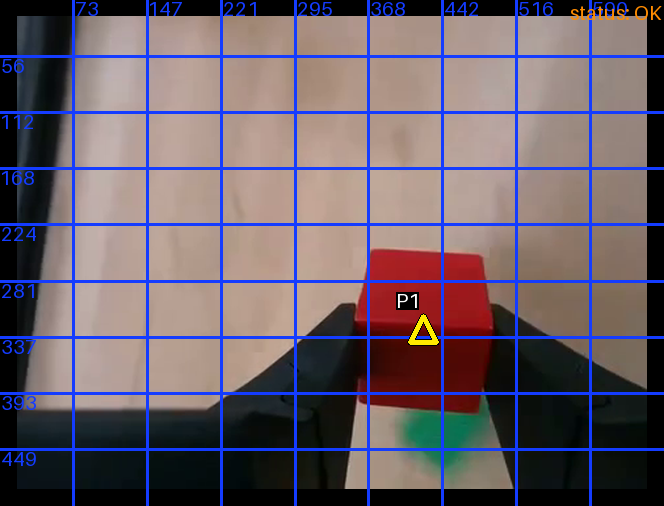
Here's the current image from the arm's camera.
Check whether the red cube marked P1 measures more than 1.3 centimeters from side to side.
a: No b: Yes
b
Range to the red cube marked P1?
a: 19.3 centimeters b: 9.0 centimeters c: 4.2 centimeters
b
